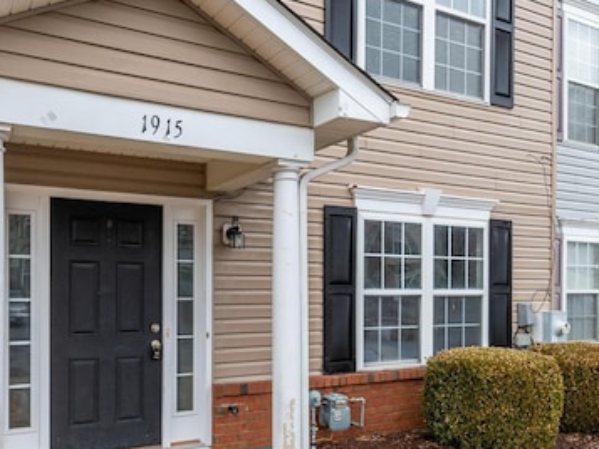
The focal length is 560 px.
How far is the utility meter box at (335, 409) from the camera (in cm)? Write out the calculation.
Endpoints: (335, 392), (335, 431)
Actual size ≈ 34.4 cm
Size in the image = 431 − 392 = 39 px
Depth = focal length × actual size / size in the image = 560 × 34.4 / 39 = 493.9 cm
